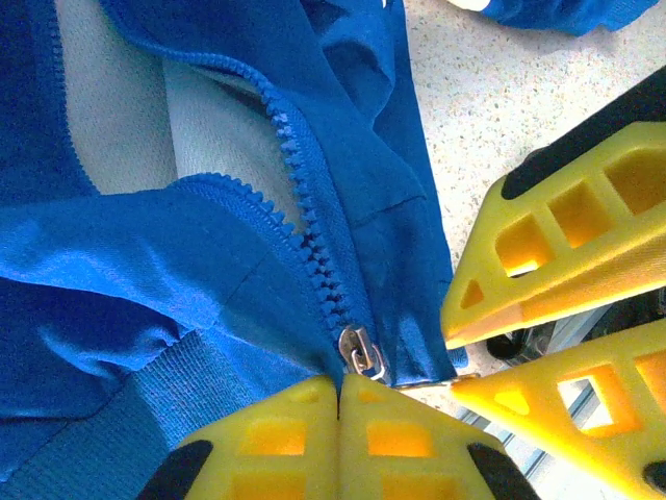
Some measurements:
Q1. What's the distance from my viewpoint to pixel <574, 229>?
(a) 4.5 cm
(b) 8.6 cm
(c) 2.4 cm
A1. (b) 8.6 cm

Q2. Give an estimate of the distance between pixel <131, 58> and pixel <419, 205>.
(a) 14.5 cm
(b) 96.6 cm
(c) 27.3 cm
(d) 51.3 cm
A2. (a) 14.5 cm

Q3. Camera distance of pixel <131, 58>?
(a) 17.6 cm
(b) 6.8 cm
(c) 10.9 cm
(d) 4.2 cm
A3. (a) 17.6 cm

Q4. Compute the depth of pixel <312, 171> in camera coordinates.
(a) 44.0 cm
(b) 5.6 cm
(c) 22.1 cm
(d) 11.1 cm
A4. (d) 11.1 cm

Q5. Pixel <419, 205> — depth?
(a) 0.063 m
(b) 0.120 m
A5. (b) 0.120 m

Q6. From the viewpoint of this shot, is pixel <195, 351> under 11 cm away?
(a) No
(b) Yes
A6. (a) No

